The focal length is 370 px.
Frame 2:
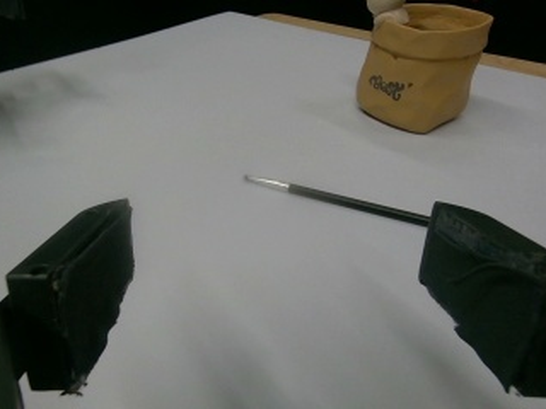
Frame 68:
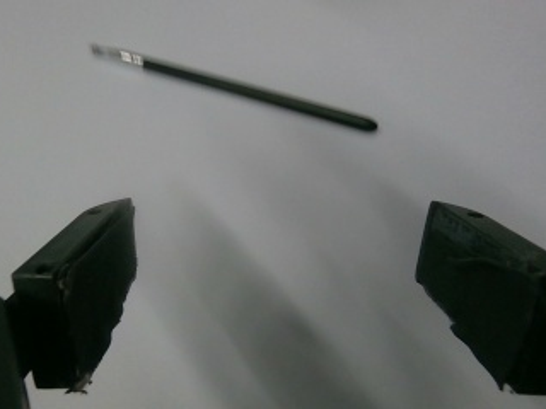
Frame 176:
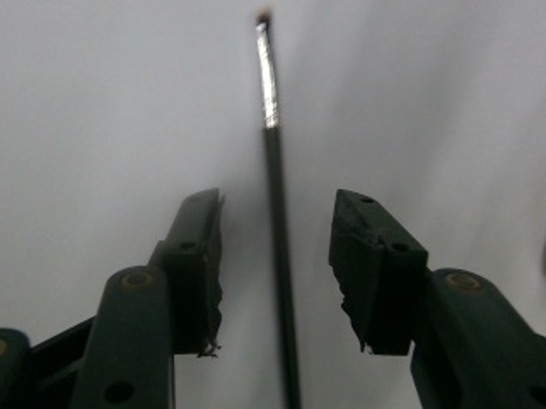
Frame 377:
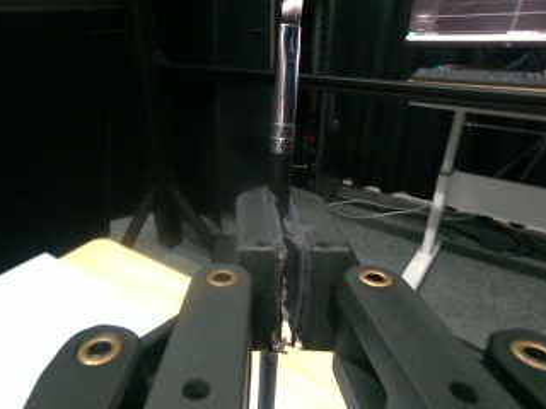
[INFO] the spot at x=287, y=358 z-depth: 41.6 centimeters
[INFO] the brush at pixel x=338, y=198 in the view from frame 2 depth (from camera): 24.1 centimeters
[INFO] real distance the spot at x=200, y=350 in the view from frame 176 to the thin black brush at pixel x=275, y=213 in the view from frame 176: 6.2 centimeters
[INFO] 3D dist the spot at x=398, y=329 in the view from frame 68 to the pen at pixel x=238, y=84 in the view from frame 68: 12.4 centimeters
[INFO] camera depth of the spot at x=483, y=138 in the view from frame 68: 15.7 centimeters
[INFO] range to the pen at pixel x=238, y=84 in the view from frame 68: 17.5 centimeters
